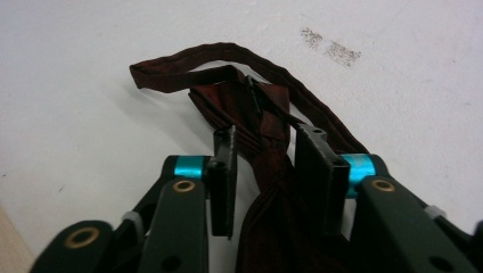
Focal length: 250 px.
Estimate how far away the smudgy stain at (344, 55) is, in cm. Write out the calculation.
Actual size ≈ 2.1 cm
Opposite edges: (328, 49), (354, 60)
Size in the image = √((354 − 328)² + (60 − 49)²) = 28 px
Depth = focal length × actual size ÷ size in the image = 250 × 2.1 ÷ 28 = 18.8 cm
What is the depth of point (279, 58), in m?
0.179
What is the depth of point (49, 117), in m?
0.134
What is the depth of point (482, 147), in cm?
14.1
